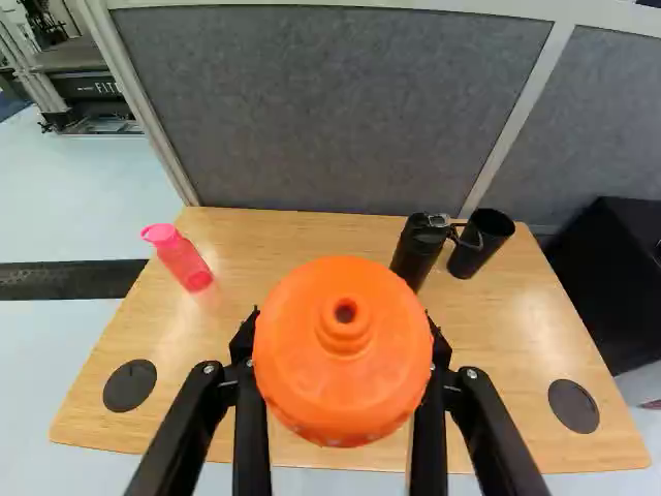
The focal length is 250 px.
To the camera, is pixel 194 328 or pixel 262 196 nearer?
pixel 194 328

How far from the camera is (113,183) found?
200.5cm

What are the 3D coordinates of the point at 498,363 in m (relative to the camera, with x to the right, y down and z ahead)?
(0.333, 0.219, 0.505)

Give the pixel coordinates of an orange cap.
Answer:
(342, 386)

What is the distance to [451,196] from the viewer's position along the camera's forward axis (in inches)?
29.04

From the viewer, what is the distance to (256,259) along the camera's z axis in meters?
0.656

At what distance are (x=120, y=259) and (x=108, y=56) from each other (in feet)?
4.718

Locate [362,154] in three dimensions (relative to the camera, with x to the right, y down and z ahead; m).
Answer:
(0.063, -0.273, 0.649)

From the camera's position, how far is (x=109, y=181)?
6.632ft

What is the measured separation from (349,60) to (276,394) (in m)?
0.607

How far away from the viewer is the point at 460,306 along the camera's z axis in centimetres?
58.4

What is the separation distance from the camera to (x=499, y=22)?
0.434 m

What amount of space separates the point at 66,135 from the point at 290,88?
136.99 inches

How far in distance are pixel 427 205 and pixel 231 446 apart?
0.753 m

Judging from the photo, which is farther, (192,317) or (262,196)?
(262,196)

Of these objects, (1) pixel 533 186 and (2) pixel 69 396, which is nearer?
(2) pixel 69 396

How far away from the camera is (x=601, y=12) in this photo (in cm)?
40.3

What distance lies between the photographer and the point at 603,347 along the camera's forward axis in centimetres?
63.8
